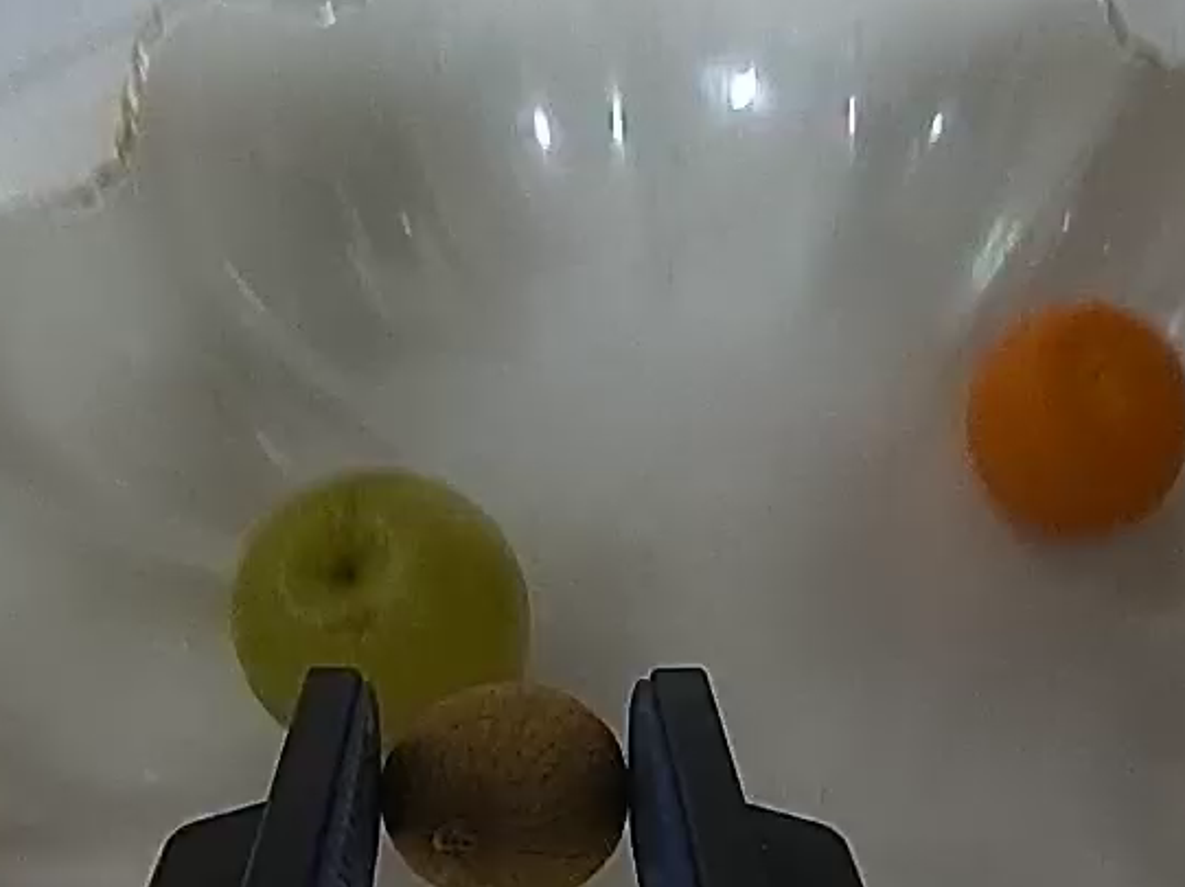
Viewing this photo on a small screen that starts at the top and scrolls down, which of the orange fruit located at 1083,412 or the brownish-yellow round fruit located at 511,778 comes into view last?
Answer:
the brownish-yellow round fruit
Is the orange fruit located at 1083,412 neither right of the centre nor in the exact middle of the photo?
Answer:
no
